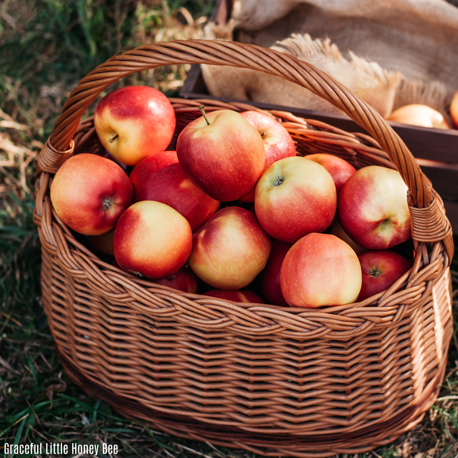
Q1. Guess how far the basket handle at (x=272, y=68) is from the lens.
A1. Roughly 515 millimeters from the viewpoint.

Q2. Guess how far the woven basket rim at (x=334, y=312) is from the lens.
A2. Roughly 509 millimeters from the viewpoint.

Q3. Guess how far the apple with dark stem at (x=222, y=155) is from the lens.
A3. Roughly 547 millimeters from the viewpoint.

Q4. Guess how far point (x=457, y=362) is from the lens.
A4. Roughly 674 millimeters from the viewpoint.

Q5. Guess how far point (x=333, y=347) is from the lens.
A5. Roughly 539 millimeters from the viewpoint.

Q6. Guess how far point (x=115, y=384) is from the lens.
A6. Roughly 579 millimeters from the viewpoint.

